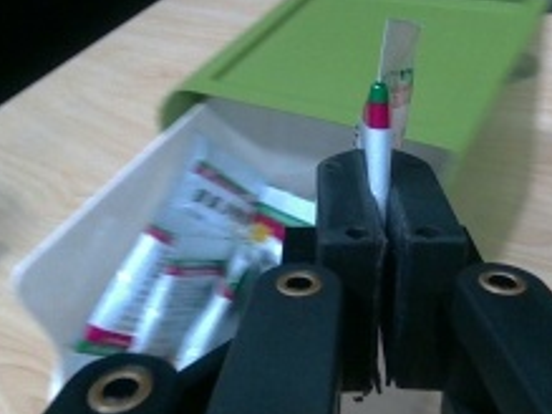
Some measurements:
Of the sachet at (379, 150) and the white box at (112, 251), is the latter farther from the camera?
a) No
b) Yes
b
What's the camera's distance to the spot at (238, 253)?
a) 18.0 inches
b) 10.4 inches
b
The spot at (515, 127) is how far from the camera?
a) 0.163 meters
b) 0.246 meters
b
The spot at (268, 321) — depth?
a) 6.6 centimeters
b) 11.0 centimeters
a
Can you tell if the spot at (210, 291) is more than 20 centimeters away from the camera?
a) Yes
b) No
a
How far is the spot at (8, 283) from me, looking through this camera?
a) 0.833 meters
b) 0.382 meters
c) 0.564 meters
b
